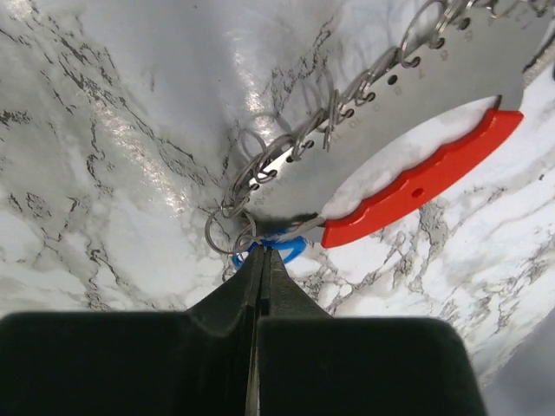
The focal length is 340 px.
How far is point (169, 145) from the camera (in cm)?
13.0
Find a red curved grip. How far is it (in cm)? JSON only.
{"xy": [422, 182], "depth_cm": 17.6}
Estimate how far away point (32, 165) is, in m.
0.122
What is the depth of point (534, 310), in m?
0.421
